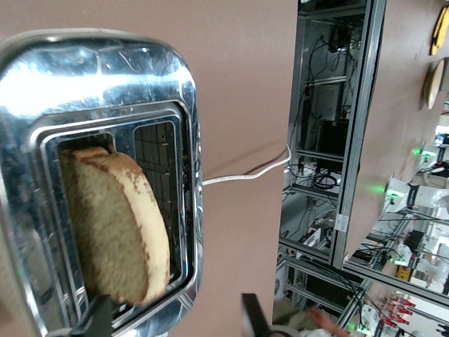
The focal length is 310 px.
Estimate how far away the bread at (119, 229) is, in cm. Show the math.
Physical size ≈ 10.1 cm
Opposite edges: (103, 148), (134, 304)
Apparent size = sqrt((134 - 103)^2 + (304 - 148)^2) = 159 px
Distance from the camera = focal length * physical size / apparent size = 310 * 10.1 / 159 = 19.7 cm
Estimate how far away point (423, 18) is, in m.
1.429
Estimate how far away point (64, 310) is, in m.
0.193
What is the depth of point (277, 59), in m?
0.629
